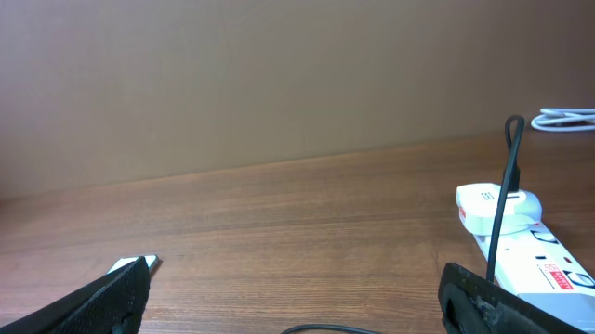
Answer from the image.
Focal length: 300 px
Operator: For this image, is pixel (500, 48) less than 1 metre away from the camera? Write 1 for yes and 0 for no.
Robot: 1
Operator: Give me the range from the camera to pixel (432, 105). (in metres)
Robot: Close to 0.57 metres.
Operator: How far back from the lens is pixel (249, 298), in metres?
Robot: It's roughly 0.33 metres from the lens.
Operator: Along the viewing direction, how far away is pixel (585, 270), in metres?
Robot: It's 0.26 metres away.
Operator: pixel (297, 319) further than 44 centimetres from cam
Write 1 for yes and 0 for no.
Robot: 0
